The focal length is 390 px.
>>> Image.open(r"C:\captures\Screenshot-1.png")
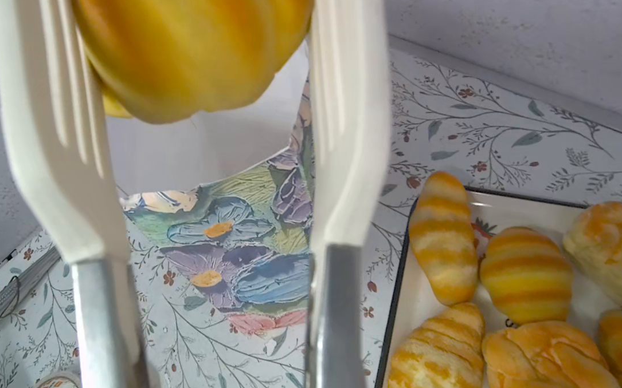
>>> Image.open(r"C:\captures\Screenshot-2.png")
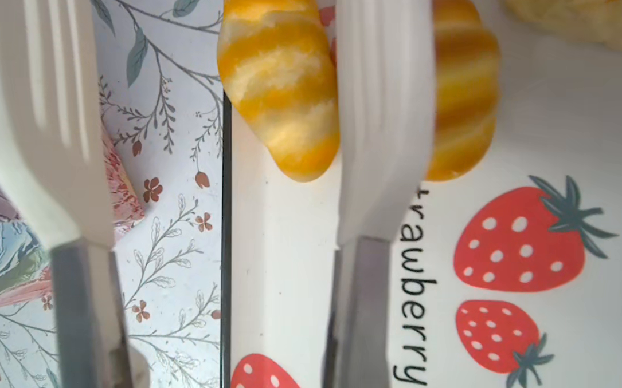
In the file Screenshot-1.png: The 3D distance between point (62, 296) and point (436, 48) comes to 644 mm.
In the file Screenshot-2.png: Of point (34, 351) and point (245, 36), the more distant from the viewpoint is point (34, 351).
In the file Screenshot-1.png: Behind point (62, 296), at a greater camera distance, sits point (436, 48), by 158 mm.
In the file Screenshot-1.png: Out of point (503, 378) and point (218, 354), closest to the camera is point (503, 378).
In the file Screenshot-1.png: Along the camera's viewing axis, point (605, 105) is 535 mm out.
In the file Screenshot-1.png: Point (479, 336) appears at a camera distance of 381 mm.
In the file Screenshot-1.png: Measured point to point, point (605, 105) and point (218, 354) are 529 mm apart.
